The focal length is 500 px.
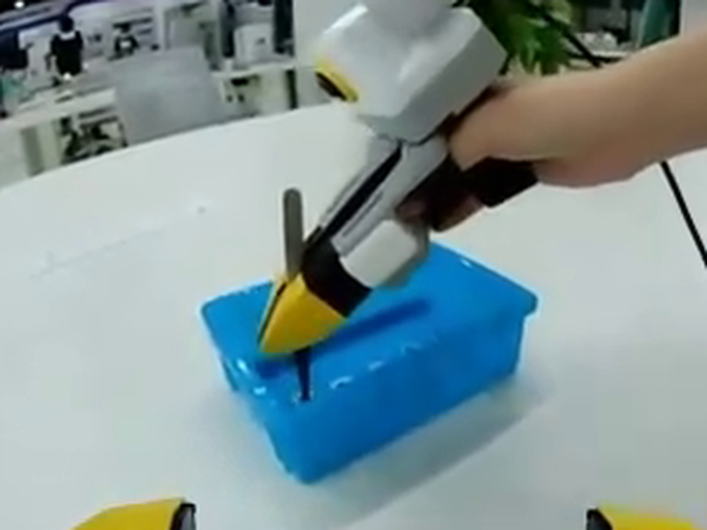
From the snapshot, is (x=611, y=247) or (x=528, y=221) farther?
(x=528, y=221)

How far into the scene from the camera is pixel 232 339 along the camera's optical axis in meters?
0.304

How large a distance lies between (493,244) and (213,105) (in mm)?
1527

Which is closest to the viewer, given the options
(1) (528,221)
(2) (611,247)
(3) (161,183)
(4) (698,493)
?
(4) (698,493)

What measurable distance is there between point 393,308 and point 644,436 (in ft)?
0.640

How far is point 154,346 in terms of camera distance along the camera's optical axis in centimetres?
35.1

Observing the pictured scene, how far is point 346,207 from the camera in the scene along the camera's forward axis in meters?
0.260

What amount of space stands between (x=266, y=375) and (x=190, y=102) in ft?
5.254

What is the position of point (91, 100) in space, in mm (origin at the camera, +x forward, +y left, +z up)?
(2428, 1489, 911)

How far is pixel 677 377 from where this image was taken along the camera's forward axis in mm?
272

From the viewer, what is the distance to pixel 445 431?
261 mm

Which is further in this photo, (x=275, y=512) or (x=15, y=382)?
(x=15, y=382)

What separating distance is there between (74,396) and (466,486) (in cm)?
26.2

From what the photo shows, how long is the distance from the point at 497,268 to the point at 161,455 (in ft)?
1.007

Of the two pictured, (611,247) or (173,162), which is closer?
(611,247)

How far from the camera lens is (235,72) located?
2555mm

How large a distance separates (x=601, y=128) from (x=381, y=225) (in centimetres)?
10.8

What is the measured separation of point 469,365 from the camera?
0.267 metres

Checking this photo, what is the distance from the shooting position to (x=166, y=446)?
263mm

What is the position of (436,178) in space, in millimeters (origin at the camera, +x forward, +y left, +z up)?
(213, -36, 38)

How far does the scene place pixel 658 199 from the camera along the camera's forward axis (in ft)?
1.803

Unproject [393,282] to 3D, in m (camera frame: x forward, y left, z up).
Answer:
(0.233, -0.019, -0.008)

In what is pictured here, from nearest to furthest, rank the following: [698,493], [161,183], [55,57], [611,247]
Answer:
[698,493]
[611,247]
[161,183]
[55,57]
